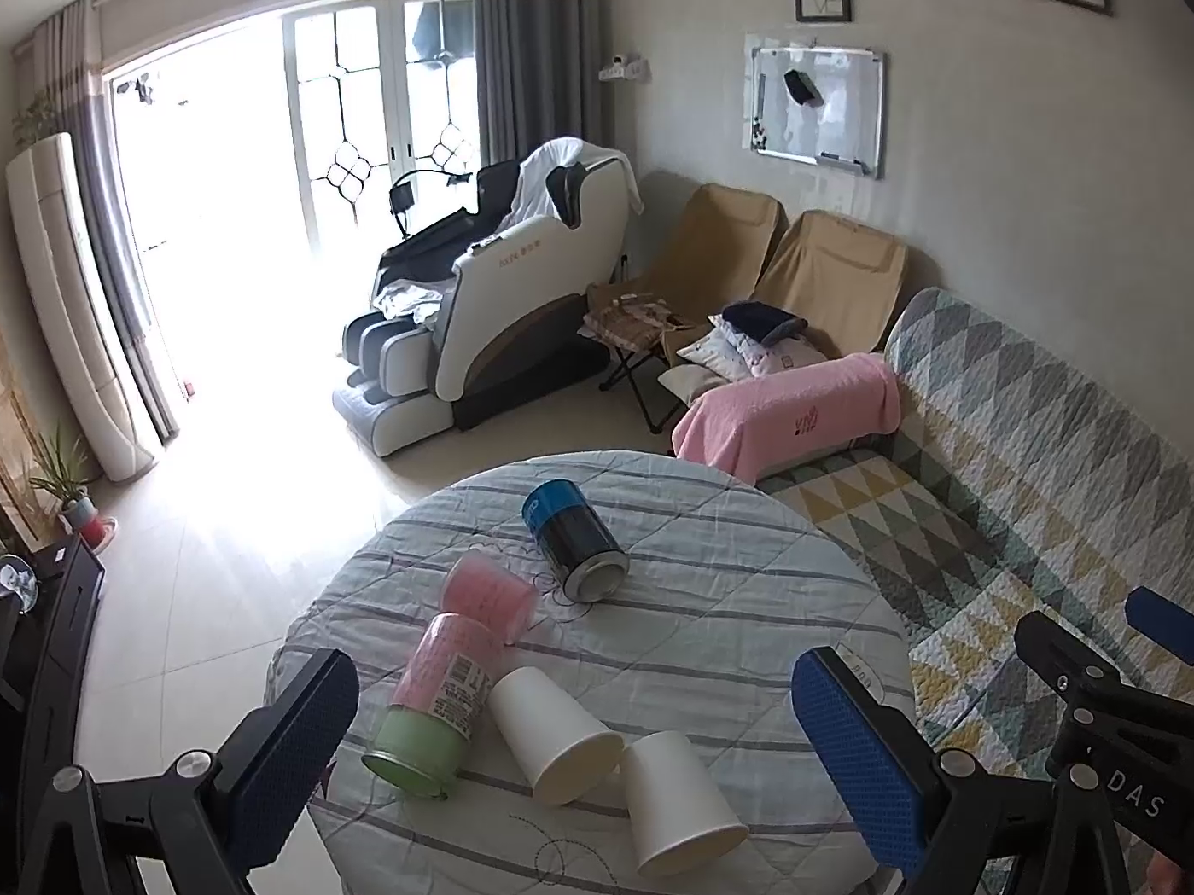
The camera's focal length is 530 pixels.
To grasp the blue-and-black can, the gripper must open about 6.1 cm.
The estimate for the length of the blue-and-black can is 12.6 cm.
Looking at the pink cup at (480, 591) and the pink blanket, what sits nearer the lens is the pink cup.
